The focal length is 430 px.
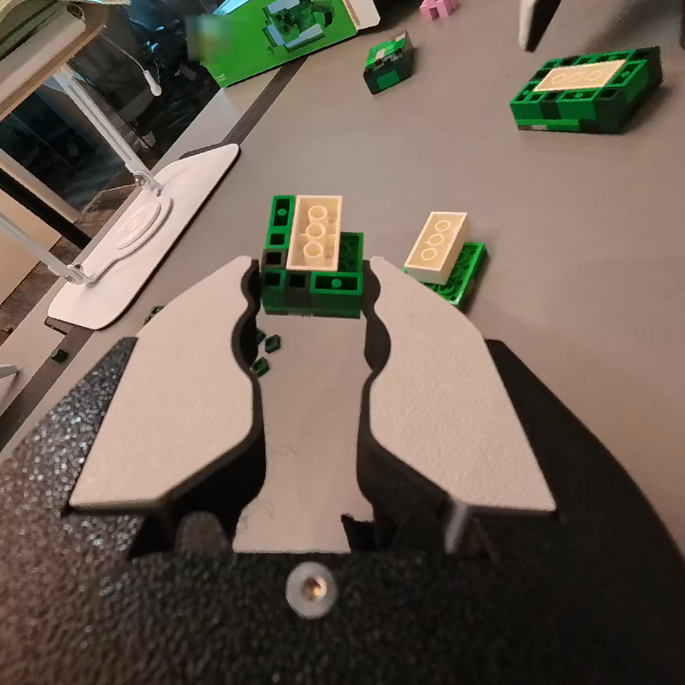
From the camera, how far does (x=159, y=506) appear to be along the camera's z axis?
6.3 cm

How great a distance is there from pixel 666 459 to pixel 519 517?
3.18 inches

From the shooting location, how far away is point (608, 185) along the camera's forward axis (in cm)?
17.3

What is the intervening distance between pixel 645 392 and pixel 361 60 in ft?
1.213

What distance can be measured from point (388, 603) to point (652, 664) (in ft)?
0.097

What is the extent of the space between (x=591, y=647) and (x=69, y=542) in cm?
6.3

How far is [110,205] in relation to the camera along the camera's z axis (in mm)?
3011

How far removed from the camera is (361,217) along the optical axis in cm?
24.3

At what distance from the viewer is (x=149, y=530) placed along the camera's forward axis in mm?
64

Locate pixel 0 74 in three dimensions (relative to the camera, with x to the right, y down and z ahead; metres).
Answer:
(-0.250, -0.197, 0.269)

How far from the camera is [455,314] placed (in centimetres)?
10.4

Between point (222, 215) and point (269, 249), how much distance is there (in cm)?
23.1

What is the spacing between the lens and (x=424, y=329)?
0.099 metres

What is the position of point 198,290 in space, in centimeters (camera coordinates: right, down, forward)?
(-3.7, -1.4, 10.6)

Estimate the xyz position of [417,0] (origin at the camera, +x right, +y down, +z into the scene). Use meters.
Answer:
(0.071, -0.329, 0.377)

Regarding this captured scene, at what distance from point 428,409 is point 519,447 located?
15mm

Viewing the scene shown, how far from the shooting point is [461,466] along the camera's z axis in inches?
2.85

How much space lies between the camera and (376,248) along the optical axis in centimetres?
22.2
